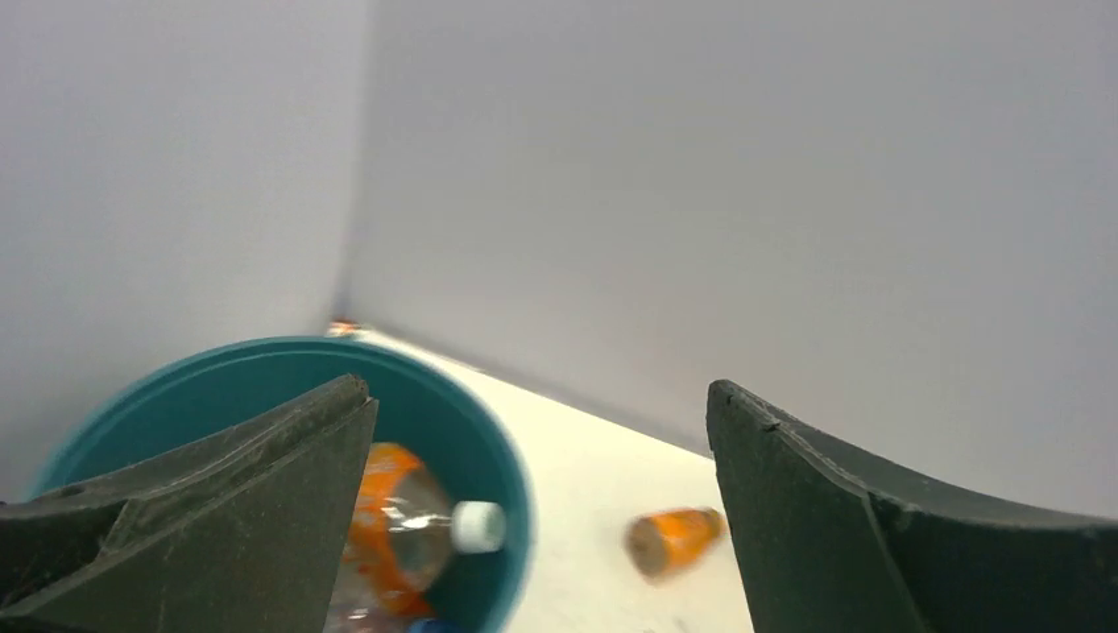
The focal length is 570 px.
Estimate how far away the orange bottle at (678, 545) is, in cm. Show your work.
True span ~ 6.4 cm
Edge pixels: (666, 511), (687, 567)
Apparent span = sqrt((687 - 666)**2 + (567 - 511)**2) = 60 px
Depth = focal length * true span / apparent span = 570 * 6.4 / 60 = 60.8 cm
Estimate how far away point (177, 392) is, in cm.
33.3
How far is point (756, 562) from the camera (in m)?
0.111
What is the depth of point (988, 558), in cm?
5.1
